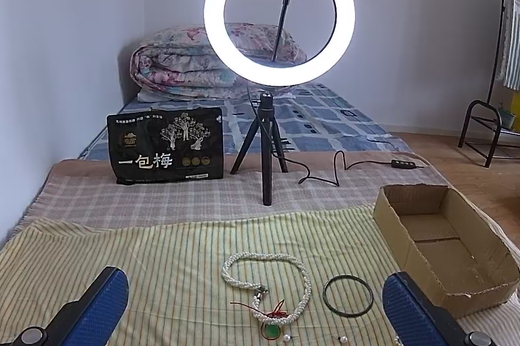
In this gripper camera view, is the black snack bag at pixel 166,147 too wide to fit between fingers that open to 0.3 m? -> no
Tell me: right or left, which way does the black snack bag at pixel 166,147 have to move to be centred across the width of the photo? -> right
